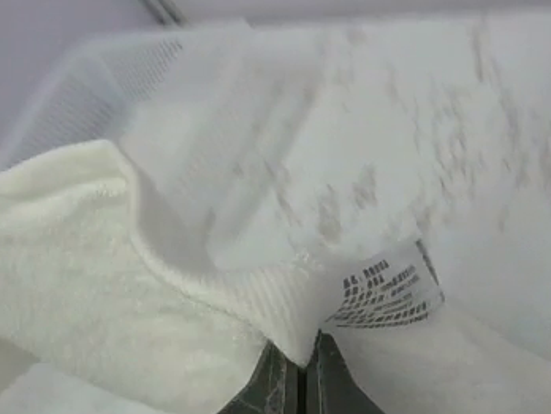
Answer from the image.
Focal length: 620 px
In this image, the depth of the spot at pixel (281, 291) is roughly 5.5 inches.
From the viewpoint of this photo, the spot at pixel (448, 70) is 26.3 inches away.
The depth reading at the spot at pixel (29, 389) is 28.1 inches.
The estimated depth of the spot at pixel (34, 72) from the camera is 34.9 inches.
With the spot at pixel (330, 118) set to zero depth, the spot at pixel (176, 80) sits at 7.1 inches.
